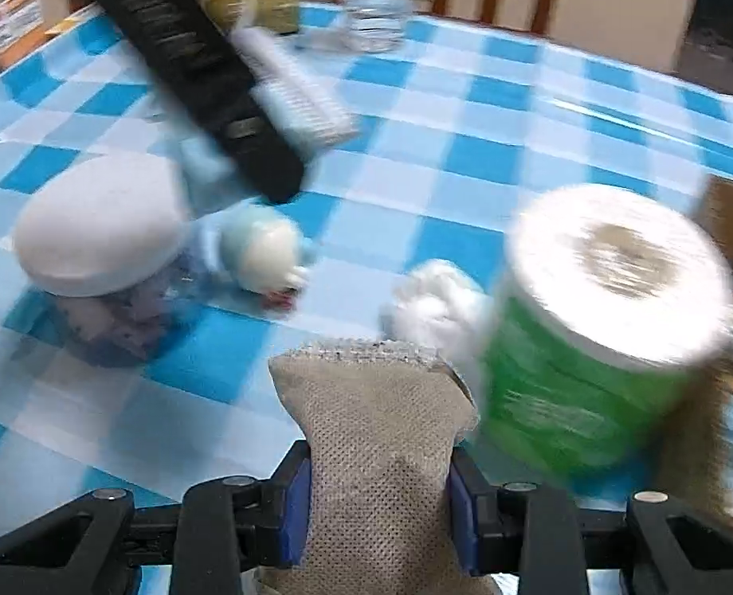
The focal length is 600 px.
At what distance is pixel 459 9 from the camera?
1.828 meters

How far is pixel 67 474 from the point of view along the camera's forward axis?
0.249 m

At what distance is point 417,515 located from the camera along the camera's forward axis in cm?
13.4

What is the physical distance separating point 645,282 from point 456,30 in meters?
0.480

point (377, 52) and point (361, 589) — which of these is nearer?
point (361, 589)

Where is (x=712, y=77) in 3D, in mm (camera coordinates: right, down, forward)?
(1648, -1076, 2368)

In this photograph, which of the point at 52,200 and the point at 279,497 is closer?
the point at 279,497

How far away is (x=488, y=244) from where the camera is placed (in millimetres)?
365

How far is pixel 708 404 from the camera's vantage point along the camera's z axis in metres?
0.209

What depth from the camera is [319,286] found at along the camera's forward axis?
336 mm

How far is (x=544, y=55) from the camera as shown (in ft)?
1.865

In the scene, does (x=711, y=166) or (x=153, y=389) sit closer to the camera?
(x=153, y=389)

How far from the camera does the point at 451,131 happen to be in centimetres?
45.2

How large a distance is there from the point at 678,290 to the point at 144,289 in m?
0.232

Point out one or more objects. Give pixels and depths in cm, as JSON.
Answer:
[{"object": "small blue-white plush", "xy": [267, 253], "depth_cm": 30.2}, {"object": "lidded jar", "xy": [99, 261], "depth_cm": 24.7}, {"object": "knotted white cloth", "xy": [434, 301], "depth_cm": 29.6}]

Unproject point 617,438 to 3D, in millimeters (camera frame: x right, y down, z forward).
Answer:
(105, 59, 229)

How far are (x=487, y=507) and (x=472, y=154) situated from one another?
1.178 feet

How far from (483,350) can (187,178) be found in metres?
0.148
